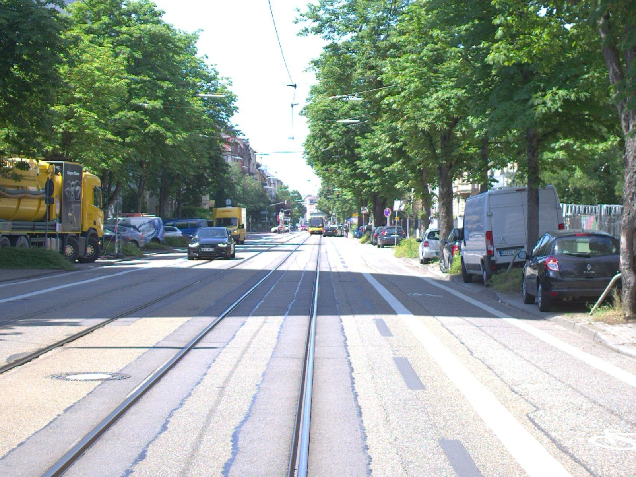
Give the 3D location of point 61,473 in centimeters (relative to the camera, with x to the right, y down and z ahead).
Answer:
(-158, 144, 844)

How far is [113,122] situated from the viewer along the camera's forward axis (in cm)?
7180

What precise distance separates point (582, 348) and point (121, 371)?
22.0 ft

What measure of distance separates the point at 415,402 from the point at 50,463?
3.85m

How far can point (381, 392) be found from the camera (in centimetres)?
1205

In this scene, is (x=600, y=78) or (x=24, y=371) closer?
(x=24, y=371)

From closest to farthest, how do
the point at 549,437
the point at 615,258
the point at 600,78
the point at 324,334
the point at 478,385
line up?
the point at 549,437
the point at 478,385
the point at 324,334
the point at 615,258
the point at 600,78

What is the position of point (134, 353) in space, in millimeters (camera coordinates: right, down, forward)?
(-2089, 1302, 15549)

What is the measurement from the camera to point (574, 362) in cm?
1557

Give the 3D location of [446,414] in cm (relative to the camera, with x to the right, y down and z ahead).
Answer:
(102, 140, 1085)

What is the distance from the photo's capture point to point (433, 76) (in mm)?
40952

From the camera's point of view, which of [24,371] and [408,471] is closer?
[408,471]

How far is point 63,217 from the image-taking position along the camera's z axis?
166 ft

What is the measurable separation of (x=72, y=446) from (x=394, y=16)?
139 ft

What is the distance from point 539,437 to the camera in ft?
32.0

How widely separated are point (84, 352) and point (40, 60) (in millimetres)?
30450

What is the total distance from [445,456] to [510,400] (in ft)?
10.1

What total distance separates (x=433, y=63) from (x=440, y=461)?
33.8 metres

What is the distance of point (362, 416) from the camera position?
34.9ft

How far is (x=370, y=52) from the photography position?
167 ft

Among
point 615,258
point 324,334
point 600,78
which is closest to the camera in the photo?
point 324,334

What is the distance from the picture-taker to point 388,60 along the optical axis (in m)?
49.2

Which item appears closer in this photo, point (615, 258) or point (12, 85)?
point (615, 258)
